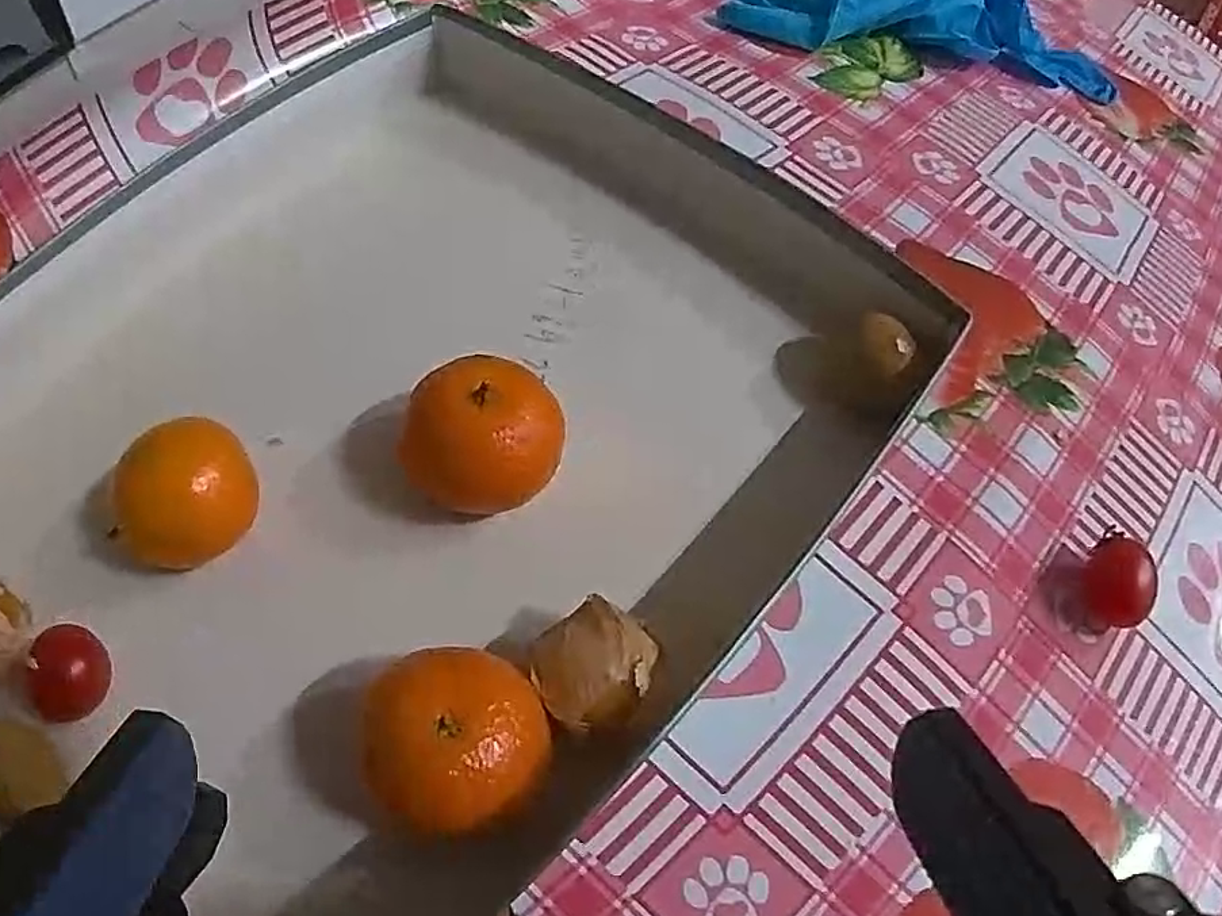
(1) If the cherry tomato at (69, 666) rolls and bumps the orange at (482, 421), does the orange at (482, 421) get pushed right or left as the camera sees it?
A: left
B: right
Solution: B
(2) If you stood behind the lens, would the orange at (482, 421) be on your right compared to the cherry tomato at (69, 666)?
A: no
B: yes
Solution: B
